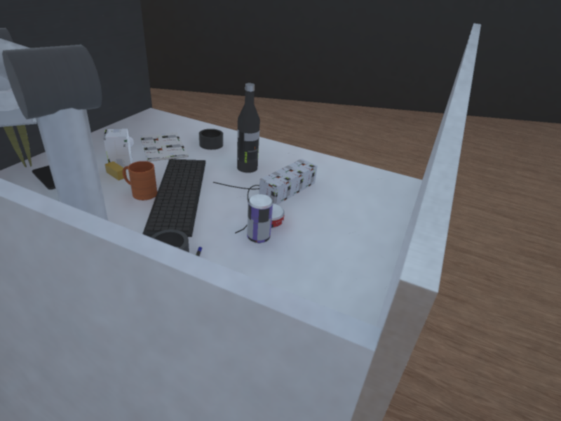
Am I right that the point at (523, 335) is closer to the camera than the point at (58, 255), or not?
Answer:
Nope
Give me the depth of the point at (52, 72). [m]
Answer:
0.418 m
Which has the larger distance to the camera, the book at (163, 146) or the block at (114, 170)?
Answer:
The book
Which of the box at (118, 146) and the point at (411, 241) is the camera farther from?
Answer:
The box at (118, 146)
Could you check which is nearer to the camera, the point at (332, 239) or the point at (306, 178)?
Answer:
The point at (332, 239)
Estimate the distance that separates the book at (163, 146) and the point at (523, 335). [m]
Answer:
1.850 m
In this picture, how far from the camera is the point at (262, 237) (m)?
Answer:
1.039 m
